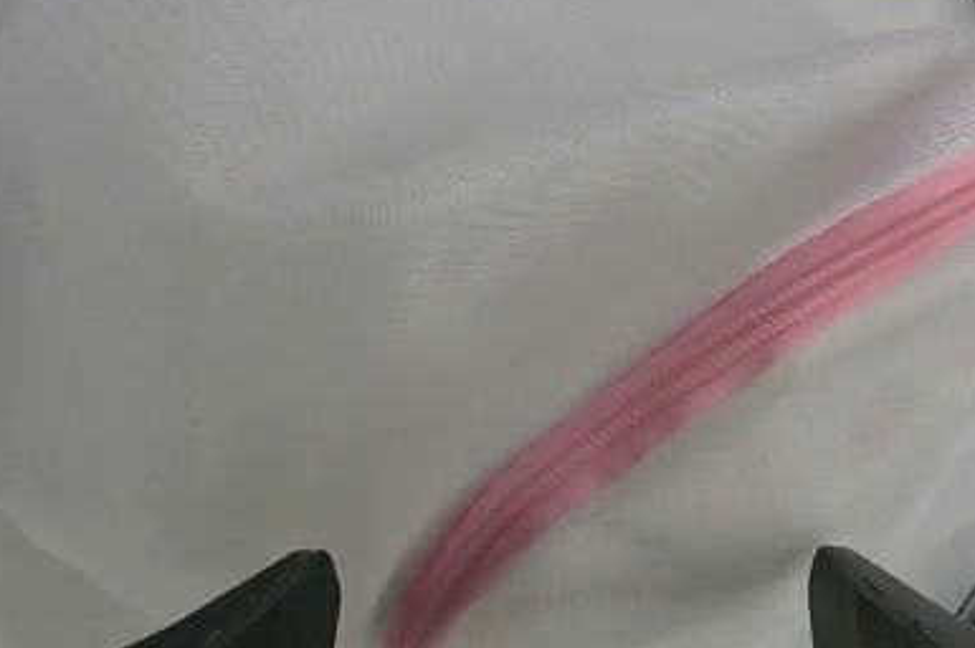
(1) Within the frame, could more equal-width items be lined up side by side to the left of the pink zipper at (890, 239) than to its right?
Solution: yes
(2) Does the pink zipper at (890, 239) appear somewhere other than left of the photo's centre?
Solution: yes
